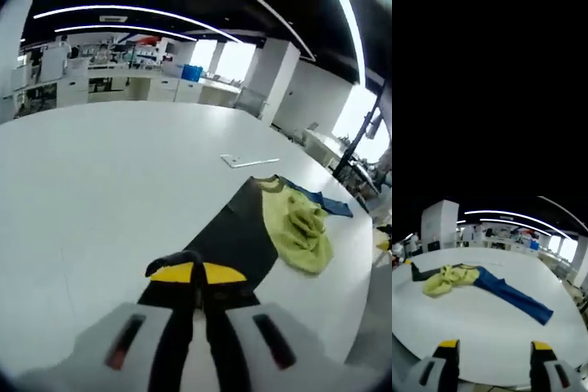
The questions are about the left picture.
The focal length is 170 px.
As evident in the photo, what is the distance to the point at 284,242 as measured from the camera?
303 millimetres

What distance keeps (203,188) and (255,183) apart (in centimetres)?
15.2

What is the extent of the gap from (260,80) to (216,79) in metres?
1.405

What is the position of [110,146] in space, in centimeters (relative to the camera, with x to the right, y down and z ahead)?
(-22.4, -12.7, 39.3)

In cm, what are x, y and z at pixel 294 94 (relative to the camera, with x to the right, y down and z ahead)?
(300.3, -307.3, 392.3)

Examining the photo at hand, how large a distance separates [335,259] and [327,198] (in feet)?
1.017

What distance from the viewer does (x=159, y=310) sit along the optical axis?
6.4 cm

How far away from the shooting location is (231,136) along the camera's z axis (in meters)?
0.656

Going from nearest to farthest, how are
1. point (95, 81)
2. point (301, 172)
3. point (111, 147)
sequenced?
point (111, 147)
point (301, 172)
point (95, 81)

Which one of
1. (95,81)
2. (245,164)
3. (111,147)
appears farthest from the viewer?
(95,81)

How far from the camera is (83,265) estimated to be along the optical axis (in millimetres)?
184

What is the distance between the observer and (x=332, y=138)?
348.4 cm

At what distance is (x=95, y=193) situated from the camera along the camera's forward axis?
0.277m

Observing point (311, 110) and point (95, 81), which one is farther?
point (311, 110)

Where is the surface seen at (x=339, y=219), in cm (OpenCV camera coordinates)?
(50.7, 9.0, 44.7)

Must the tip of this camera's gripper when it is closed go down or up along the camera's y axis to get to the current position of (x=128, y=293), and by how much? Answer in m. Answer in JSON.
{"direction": "down", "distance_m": 0.077}

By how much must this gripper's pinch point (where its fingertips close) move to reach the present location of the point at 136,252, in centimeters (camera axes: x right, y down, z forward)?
(-8.3, 3.5, 10.1)

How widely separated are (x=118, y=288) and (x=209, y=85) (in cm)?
294.6

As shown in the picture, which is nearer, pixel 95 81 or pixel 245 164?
pixel 245 164

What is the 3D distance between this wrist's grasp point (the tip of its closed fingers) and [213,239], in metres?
0.159

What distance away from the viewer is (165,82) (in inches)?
74.13

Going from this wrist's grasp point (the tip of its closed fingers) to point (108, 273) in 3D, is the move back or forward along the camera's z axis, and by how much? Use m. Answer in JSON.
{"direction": "forward", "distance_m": 0.065}

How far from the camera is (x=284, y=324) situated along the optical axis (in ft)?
0.162

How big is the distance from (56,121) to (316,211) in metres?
0.846

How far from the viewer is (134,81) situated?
213.3 cm

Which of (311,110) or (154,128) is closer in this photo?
(154,128)

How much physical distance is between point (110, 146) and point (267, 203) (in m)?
0.418
